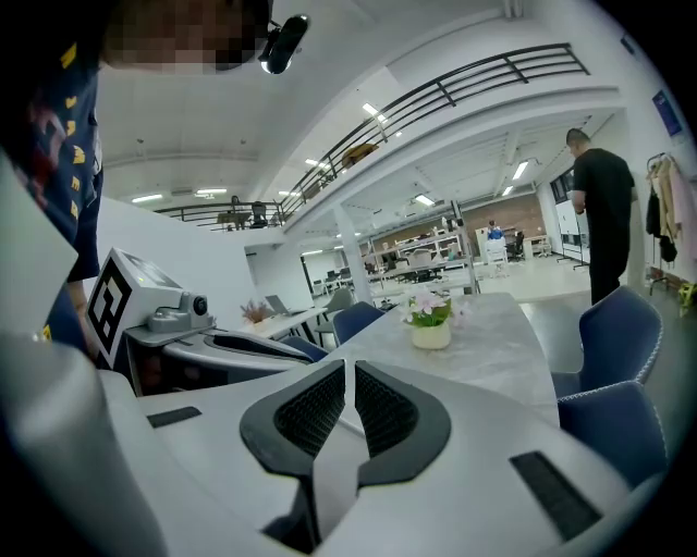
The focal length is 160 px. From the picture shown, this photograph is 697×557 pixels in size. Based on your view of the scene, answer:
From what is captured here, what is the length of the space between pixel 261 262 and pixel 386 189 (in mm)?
4393

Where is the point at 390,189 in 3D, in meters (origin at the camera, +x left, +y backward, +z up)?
(-0.939, -3.518, 2.177)

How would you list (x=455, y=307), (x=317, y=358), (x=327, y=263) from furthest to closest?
(x=327, y=263) > (x=317, y=358) > (x=455, y=307)

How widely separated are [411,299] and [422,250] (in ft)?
7.273

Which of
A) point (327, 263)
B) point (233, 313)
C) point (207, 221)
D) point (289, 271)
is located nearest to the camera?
point (233, 313)

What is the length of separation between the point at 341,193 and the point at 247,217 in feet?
10.706

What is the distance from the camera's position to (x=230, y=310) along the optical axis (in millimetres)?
2287

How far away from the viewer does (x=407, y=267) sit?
2854 millimetres

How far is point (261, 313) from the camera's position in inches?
48.10

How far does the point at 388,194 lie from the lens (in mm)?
3731

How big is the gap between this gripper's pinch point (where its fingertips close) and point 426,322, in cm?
44.8

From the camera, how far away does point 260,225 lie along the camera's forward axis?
15.440ft

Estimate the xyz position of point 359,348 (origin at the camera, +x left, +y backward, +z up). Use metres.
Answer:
(-0.037, -0.621, -0.261)

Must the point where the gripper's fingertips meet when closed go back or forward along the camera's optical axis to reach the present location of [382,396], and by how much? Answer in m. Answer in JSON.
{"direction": "back", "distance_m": 0.028}

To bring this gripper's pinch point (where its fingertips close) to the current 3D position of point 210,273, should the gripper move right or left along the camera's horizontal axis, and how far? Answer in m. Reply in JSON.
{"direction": "left", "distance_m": 2.200}

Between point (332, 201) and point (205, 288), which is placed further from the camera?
point (332, 201)

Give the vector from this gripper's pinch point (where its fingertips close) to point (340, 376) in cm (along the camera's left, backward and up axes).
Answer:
(-0.1, 0.9, -0.8)

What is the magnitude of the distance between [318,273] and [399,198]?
4303mm

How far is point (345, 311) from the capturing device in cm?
92.5

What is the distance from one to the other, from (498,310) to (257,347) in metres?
0.790

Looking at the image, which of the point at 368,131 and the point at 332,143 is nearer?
the point at 368,131

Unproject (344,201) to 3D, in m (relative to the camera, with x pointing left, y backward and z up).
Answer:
(0.118, -3.204, 1.668)

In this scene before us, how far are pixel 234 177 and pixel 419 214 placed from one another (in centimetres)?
599.4

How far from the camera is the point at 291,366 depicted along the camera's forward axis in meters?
0.103

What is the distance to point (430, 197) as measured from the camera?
4105 mm

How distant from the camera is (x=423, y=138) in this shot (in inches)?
70.96

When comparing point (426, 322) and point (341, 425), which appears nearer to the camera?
point (341, 425)
